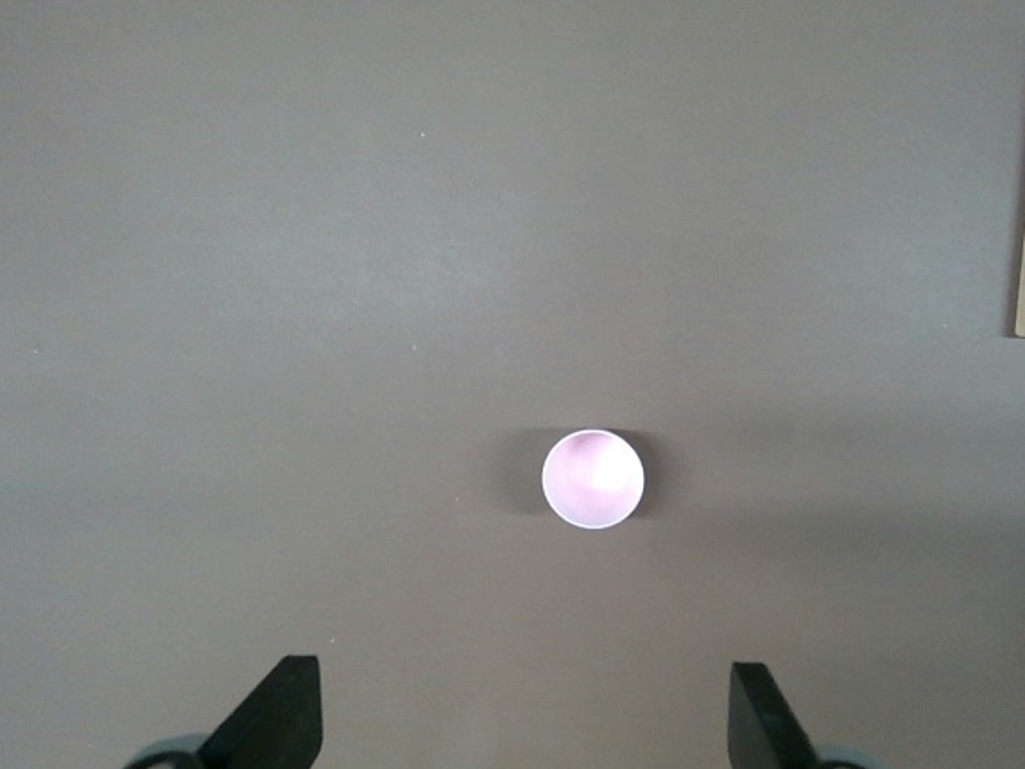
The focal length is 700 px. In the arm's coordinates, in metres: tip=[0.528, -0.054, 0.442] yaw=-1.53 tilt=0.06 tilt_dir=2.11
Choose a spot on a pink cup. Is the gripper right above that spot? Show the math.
Pink cup: at (594, 474)
Where the gripper would land: (584, 452)
Offset right in the picture ≈ 0.007 m
Offset up in the picture ≈ -0.018 m
Picture right, in the arm's axes = (cos(yaw), sin(yaw)) = (cos(-1.53), sin(-1.53)) = (0.041, -0.999)
Picture up, in the arm's axes = (-sin(yaw), cos(yaw)) = (0.999, 0.041)
Move = offset right * picture right + offset up * picture up = 0.007 * (0.041, -0.999) + (-0.018) * (0.999, 0.041) = (-0.018, -0.008) m
Goal = tip + move = (0.528, -0.054) + (-0.018, -0.008) = (0.510, -0.062) m
Length of the move = sqrt((-0.018)^2 + (-0.008)^2) = 0.01970 m
Lined up (within 0.02 m)? 0.01970 < 0.02, so yes
